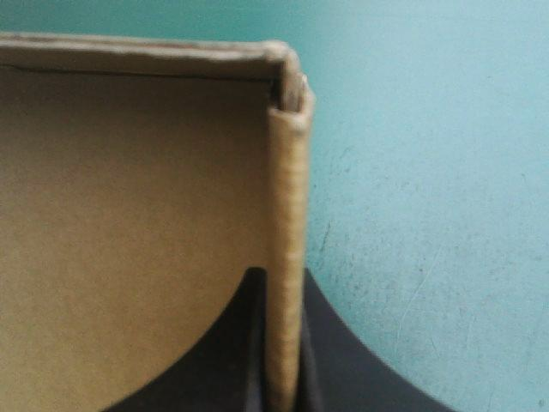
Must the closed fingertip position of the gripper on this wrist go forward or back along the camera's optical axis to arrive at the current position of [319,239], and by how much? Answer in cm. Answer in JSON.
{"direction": "forward", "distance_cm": 24.3}

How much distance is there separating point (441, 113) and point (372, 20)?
132 mm

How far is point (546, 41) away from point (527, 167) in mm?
137

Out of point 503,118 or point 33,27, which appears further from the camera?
point 33,27

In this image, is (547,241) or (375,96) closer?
(547,241)

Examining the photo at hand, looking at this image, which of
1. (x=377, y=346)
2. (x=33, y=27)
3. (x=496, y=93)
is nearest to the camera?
(x=377, y=346)

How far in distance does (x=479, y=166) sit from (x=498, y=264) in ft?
0.278

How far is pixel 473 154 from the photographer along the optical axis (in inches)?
14.65

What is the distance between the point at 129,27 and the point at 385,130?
0.319 meters

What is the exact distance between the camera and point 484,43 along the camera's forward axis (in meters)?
0.415

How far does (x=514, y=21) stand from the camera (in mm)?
419

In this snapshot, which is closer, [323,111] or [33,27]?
[323,111]

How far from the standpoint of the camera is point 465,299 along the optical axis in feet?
1.078

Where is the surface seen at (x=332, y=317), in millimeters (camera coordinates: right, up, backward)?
(12, -28, -90)

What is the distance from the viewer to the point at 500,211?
0.350 metres

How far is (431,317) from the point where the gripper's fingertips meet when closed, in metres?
0.248

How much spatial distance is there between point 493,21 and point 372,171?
0.660 feet

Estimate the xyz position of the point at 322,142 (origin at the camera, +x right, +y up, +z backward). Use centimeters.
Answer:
(4.7, 4.1, -40.0)

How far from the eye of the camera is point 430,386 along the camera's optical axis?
31.1cm

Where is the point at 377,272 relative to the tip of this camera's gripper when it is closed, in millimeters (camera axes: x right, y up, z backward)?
(84, -38, -225)

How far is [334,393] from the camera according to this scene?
0.210ft

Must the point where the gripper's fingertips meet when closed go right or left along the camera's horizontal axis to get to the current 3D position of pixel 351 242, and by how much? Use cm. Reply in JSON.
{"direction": "right", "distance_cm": 6.5}

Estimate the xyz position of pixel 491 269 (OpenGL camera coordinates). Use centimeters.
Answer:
(17.0, -6.5, -33.4)

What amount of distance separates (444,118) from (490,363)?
0.677ft

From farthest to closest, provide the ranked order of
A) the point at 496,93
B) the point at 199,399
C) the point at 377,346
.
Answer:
1. the point at 496,93
2. the point at 377,346
3. the point at 199,399

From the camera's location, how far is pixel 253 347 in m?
0.080

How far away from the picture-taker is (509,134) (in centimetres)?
37.4
